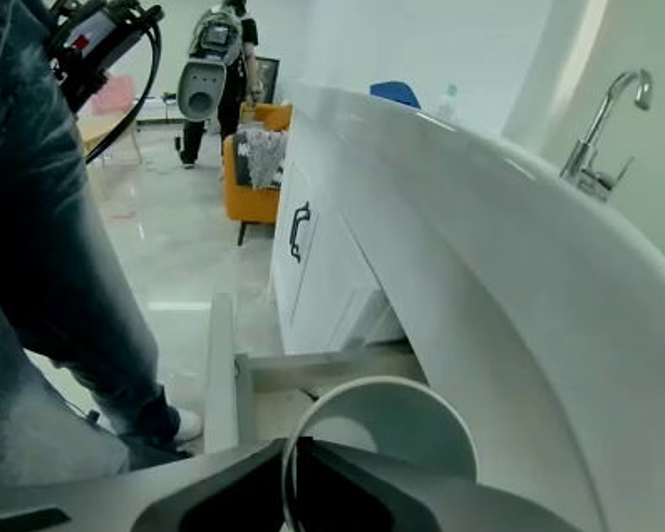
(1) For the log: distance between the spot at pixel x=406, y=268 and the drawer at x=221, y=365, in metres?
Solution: I get 0.158 metres.
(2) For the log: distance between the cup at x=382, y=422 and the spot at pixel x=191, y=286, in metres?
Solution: I get 1.109 metres.
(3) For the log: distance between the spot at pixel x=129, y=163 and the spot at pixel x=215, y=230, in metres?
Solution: I get 1.585 metres.
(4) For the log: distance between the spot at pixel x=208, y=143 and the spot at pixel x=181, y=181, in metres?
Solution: I get 1.129 metres.
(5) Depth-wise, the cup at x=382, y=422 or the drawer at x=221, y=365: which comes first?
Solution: The cup.
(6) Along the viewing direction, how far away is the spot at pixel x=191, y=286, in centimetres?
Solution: That's 100.9 centimetres.
